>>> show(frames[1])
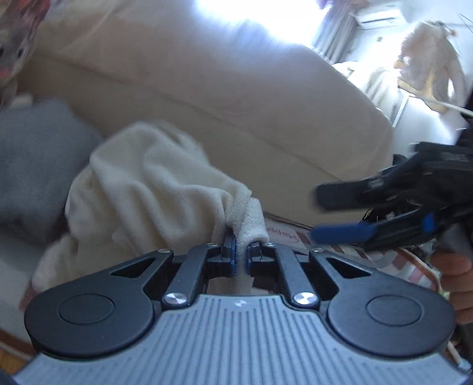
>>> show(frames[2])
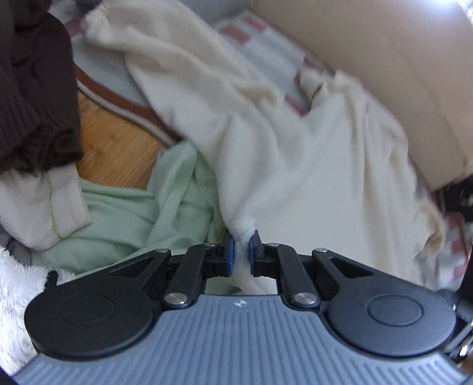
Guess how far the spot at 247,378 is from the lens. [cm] 3.7
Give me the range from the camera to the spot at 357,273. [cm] 8.3
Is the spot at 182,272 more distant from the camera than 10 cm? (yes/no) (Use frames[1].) No
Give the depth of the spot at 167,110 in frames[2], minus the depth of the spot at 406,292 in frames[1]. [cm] 18.9
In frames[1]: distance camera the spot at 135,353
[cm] 3.8
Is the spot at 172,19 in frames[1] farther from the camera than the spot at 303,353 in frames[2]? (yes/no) Yes
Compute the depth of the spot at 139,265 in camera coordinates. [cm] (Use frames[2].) 8.6
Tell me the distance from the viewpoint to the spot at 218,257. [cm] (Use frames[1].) 11.0
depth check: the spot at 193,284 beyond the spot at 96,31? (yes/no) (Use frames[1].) No
